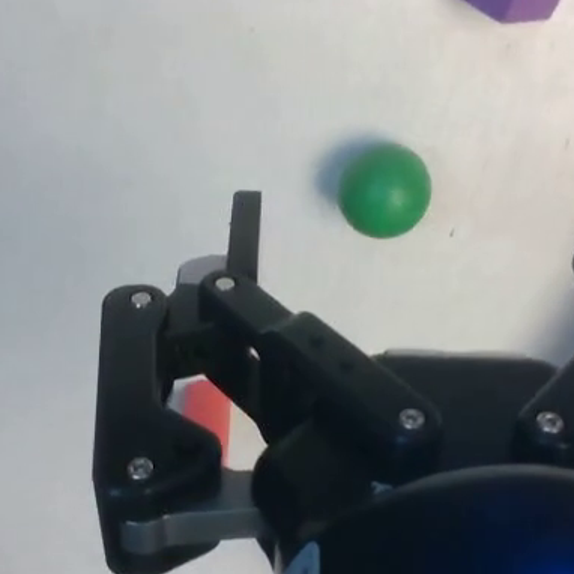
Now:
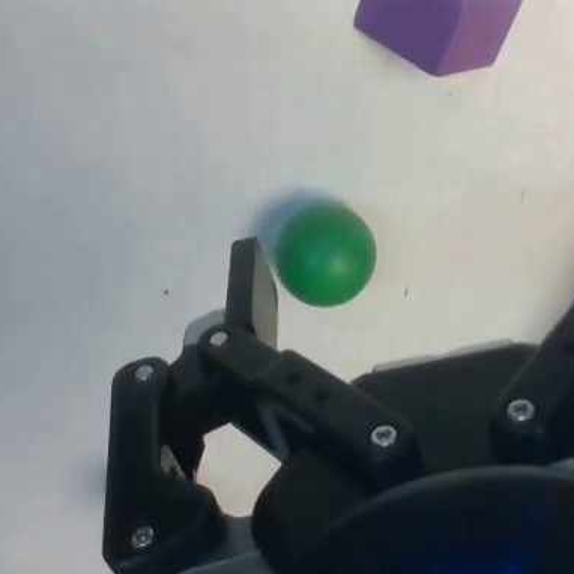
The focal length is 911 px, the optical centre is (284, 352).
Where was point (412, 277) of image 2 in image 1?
[458, 219]
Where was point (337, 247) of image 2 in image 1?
[395, 184]
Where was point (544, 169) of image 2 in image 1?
out of view
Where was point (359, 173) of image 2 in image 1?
[419, 117]
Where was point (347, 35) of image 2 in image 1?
out of view
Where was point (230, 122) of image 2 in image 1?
[305, 63]
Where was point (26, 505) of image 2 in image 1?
[79, 430]
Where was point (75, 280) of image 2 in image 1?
[148, 209]
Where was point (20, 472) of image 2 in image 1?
[77, 396]
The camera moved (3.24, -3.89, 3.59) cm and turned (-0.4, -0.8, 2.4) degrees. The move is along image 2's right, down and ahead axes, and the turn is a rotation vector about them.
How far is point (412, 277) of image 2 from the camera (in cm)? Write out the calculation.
In image 1: (458, 219)
Lens distortion: small
With the camera's turn undone = (458, 219) rotated by (0.4, 0.8, -2.4) degrees = (466, 205)
Shift in y = 205 - 277 = -72 px
Pixels from centre = 205 - 352 = -147 px
Depth = (focal length * move down - pixels from centre * move ahead) / shift = (911 * (-3.89) - (-147) * 3.59) / (-72) = (-3543.79 - (-527.73)) / (-72) = -3016.06 / (-72) = 41.9 cm
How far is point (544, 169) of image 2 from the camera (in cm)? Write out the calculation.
In image 1: out of view, so can't triangulate
Estimated depth ~ 39.4 cm
